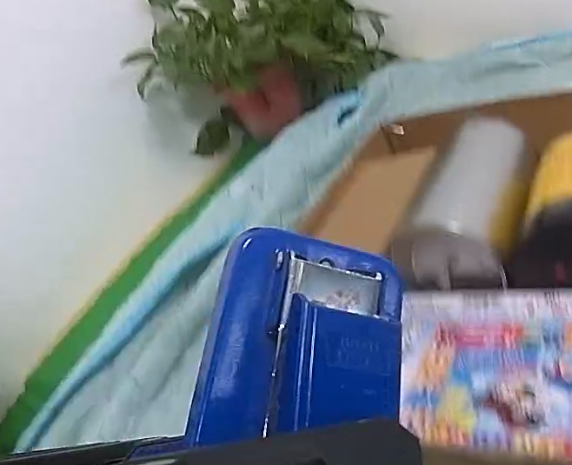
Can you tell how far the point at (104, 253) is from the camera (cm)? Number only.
93.5
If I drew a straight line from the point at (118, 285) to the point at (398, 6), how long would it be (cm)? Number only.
77.9
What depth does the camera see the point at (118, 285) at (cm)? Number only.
86.7
